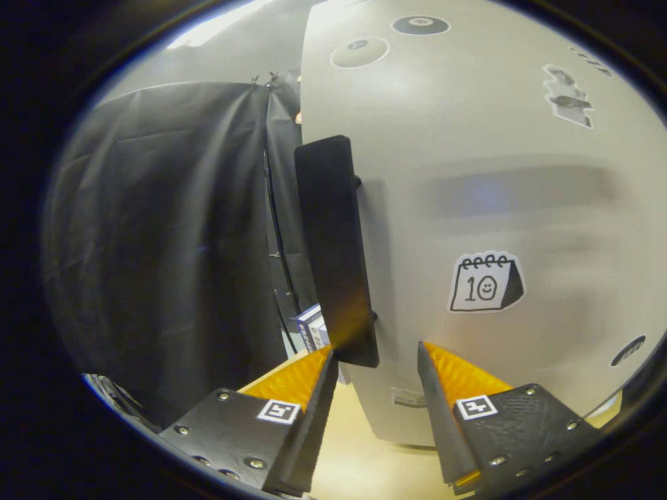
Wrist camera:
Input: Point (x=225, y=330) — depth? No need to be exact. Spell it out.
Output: sixty-seven centimetres
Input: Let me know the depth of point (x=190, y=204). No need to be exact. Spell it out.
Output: fifty-nine centimetres
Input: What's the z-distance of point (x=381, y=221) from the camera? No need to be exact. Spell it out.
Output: eleven centimetres
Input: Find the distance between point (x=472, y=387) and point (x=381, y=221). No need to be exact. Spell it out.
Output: eleven centimetres
